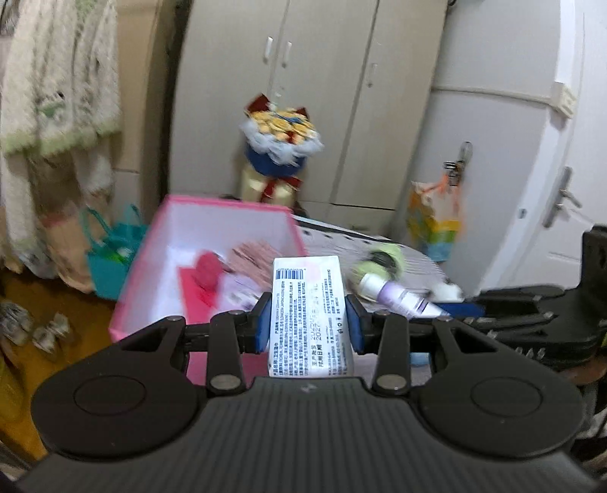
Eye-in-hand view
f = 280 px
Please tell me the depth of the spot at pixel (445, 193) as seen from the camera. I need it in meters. The camera is 0.94m from the spot at pixel (445, 193).
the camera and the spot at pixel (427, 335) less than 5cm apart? No.
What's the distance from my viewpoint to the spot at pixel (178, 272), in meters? The depth is 0.43m.
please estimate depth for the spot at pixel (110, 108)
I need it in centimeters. Somewhere near 79cm.
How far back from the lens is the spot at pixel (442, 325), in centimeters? 9cm.
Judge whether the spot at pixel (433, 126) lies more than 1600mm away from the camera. No.
